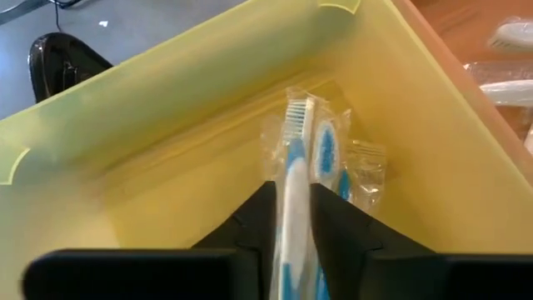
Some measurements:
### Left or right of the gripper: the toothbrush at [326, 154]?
Right.

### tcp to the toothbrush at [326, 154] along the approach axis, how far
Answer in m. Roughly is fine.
0.03 m.

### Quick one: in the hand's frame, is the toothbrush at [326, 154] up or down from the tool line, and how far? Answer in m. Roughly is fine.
0.01 m up.

